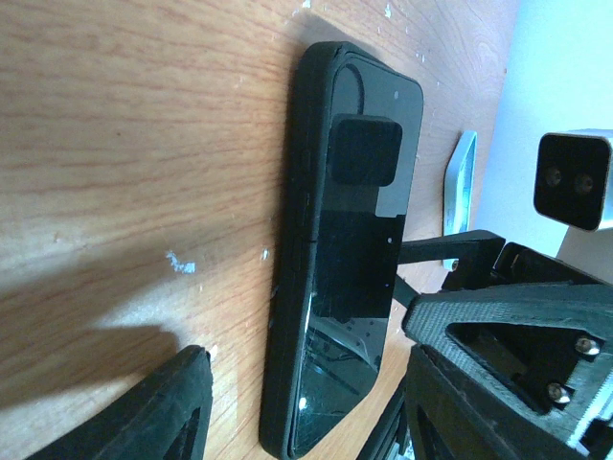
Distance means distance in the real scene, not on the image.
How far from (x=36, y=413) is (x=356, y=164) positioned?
10.2cm

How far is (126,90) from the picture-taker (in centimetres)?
6.8

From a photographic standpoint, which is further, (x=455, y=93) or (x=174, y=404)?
(x=455, y=93)

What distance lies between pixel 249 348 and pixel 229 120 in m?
0.071

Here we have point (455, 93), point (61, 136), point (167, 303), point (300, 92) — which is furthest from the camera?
point (455, 93)

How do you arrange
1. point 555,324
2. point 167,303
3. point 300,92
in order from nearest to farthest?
point 167,303, point 300,92, point 555,324

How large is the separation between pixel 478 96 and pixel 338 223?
1.206 ft

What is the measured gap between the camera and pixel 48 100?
0.188 feet

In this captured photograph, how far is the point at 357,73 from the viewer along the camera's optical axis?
0.113m

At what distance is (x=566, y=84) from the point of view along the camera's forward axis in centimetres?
58.2

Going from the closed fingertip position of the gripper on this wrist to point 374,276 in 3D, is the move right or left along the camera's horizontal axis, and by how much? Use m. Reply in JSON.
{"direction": "right", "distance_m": 0.027}

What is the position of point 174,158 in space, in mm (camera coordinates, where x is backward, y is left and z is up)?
(-80, 28, 16)

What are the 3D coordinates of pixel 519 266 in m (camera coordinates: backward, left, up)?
(-0.190, -0.111, -0.018)

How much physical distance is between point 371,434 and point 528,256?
221mm

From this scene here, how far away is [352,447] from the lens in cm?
26.2

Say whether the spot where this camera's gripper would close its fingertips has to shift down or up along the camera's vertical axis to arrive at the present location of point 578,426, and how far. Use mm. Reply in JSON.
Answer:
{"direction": "down", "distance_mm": 36}

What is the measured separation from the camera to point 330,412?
0.154 meters

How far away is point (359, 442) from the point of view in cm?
27.6

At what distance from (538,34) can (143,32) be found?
27.98 inches

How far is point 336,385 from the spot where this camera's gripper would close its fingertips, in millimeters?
64

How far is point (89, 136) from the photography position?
0.064 metres

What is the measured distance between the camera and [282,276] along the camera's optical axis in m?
0.124

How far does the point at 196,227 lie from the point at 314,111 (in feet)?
0.152

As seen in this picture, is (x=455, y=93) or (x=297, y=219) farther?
(x=455, y=93)

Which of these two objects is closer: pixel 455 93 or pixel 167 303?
pixel 167 303

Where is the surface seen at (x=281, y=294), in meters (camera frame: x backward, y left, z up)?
(-0.125, 0.007, -0.021)

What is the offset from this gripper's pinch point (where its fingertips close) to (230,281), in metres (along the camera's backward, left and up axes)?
(-0.010, 0.022, 0.021)
